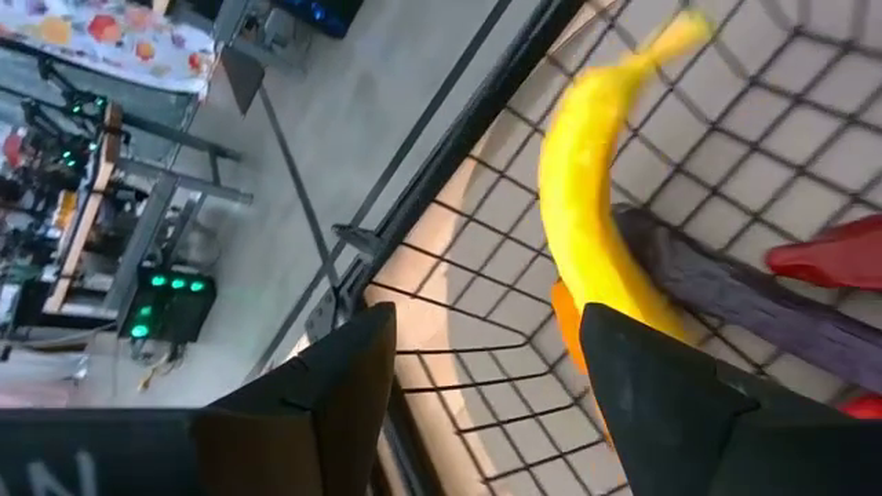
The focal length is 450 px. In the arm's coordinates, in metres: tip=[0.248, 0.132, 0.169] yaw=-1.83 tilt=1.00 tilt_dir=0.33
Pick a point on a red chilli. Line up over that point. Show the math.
Red chilli: at (827, 255)
Where the gripper would land: (698, 398)
Offset right in the image ≈ 0.072 m
Offset up in the image ≈ 0.047 m
Image right, in the arm's axes = (cos(yaw), sin(yaw)) = (cos(-1.83), sin(-1.83)) = (-0.256, -0.967)
Image up, in the arm's axes = (-sin(yaw), cos(yaw)) = (0.967, -0.256)
Move = offset right × image right + offset up × image up = 0.072 × (-0.256, -0.967) + 0.047 × (0.967, -0.256) = (0.027, -0.082) m
New position = tip + move = (0.248, 0.132) + (0.027, -0.082) = (0.275, 0.050) m
Length of the move = √(0.027² + (-0.082)²) = 0.086 m
Lined up before the move (within 0.02 m)? 0.086 ≥ 0.02, so no
